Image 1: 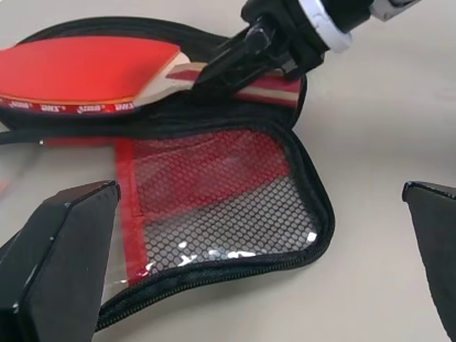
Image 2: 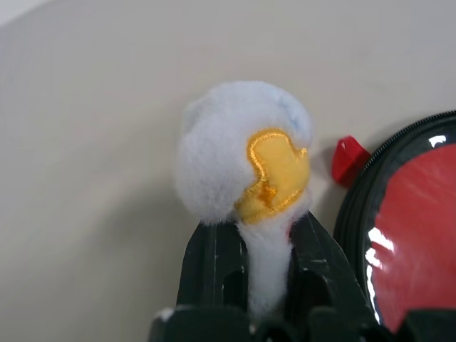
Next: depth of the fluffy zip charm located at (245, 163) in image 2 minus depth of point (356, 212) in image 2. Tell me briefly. Something like -64 mm.
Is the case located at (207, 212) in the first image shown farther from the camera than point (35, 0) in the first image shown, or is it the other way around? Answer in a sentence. Point (35, 0) in the first image shown is the more distant one.
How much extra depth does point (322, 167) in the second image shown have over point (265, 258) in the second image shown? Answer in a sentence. The gap is 86 mm.
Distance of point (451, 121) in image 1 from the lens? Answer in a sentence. It's roughly 304 mm from the lens.
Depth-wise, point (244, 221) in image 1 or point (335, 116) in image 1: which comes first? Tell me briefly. Closer: point (244, 221) in image 1
